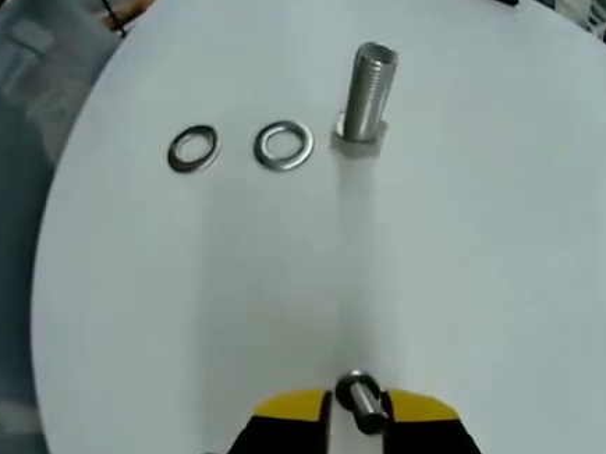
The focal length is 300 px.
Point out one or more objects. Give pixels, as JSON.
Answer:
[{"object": "small bolt", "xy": [361, 401]}]

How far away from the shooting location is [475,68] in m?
0.201

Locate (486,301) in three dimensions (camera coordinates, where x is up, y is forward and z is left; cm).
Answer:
(-3.9, 13.6, -10.0)

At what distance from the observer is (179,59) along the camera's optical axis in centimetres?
21.3

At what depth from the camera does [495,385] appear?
0.391ft

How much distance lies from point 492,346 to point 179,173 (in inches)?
8.20

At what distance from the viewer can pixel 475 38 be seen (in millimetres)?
221

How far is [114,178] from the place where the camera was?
0.173 meters

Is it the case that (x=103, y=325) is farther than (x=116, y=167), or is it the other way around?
(x=116, y=167)

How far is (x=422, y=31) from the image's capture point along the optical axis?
8.62 inches

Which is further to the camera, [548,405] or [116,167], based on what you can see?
[116,167]

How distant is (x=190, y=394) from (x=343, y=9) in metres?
0.331

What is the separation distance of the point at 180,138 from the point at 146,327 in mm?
118

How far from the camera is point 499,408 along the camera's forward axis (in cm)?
11.4

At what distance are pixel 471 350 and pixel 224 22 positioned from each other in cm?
32.9

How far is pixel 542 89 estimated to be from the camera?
198 mm

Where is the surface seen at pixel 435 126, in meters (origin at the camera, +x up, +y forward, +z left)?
(0.070, 0.176, -0.086)
